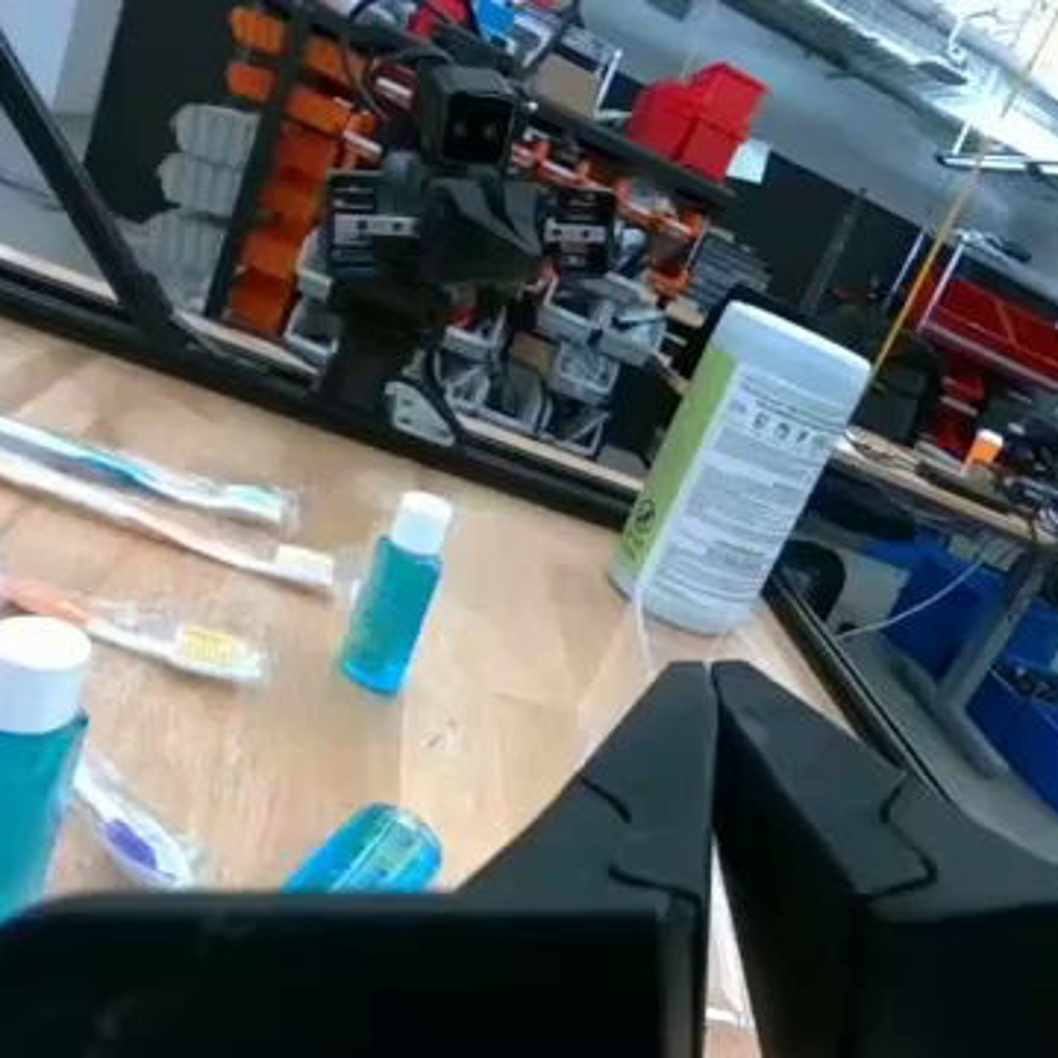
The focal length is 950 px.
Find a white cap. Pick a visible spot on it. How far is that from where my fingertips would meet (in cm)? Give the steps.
Where the fingertips would meet: pixel (703, 694), depth ≈ 10.9 cm
White cap: pixel (36, 650), depth ≈ 22.3 cm
Ahead = object depth - fingertip depth = 22.3 - 10.9 = 11.4 cm
Right of the fingertips ≈ -14.7 cm
Down from the fingertips ≈ 0.9 cm
Total distance = √(ahead² + right² + down²) = √(11.4² + (-14.7)² + 0.9²) = 18.6 cm
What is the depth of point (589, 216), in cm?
59.7
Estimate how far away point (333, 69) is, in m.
2.387
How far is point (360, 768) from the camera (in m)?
0.379
